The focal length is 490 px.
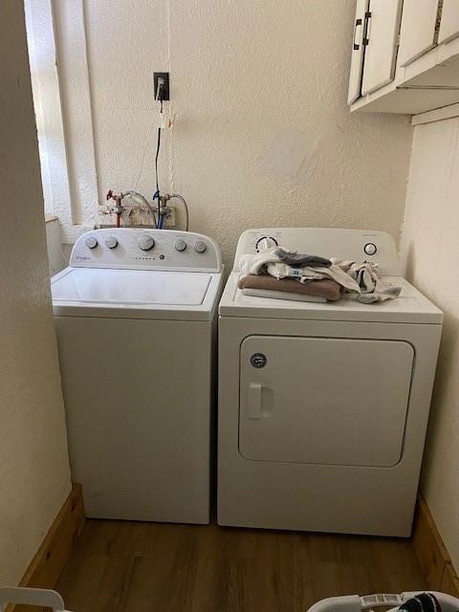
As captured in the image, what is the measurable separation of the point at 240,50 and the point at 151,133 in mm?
499

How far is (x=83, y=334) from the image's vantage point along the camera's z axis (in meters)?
1.55

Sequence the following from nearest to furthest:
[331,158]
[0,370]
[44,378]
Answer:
1. [0,370]
2. [44,378]
3. [331,158]

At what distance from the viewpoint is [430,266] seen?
1.74 metres

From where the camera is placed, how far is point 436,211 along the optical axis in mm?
1718

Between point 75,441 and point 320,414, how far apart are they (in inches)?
33.0

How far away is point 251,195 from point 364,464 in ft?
3.94

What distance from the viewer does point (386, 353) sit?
1504 millimetres

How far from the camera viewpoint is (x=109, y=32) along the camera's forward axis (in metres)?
2.00

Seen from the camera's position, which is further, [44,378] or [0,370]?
[44,378]

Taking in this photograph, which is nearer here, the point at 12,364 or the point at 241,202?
the point at 12,364

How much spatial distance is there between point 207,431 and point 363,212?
1.18 metres

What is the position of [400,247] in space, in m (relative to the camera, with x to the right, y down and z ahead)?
(0.75, -0.26, 2.14)

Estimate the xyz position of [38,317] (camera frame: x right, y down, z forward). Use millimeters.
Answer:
(-547, 34, 1392)

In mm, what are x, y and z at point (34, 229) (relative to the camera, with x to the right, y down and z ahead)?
(-538, -213, 1343)

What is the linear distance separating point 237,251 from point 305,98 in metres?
0.69

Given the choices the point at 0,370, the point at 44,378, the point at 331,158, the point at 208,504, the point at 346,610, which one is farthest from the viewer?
the point at 331,158

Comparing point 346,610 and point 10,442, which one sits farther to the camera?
point 10,442

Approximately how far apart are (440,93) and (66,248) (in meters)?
1.66

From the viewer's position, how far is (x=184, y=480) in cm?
170

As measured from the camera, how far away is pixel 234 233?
2203mm

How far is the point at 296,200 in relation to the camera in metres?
2.15

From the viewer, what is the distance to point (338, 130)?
80.7 inches
